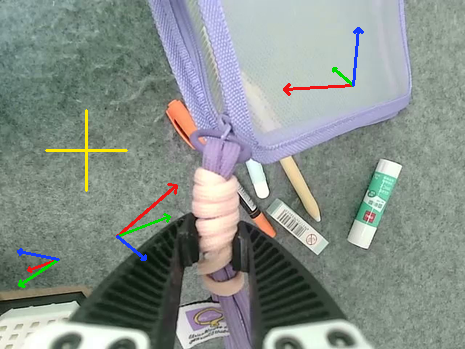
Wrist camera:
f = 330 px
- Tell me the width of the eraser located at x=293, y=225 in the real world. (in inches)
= 0.6
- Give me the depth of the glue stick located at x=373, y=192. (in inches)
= 11.6
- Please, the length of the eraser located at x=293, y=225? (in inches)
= 2.4
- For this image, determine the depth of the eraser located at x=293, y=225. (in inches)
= 11.0
